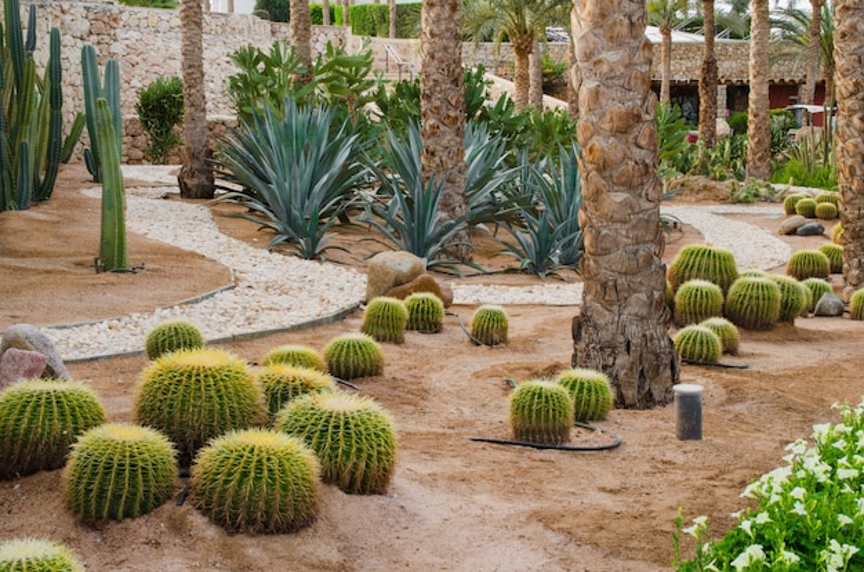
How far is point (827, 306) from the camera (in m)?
9.55
